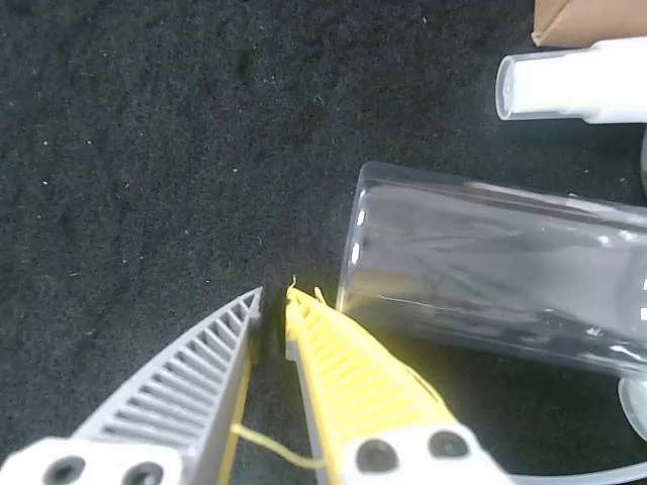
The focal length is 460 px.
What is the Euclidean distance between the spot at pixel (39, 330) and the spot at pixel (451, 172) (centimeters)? 13.9 cm
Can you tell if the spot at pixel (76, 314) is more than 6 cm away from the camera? Yes
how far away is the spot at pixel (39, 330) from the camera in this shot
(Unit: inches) 5.8 in
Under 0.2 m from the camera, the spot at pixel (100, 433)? Yes
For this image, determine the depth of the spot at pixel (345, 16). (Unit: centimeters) 15.2 cm
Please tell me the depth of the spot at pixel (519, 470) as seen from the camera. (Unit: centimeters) 13.2 cm
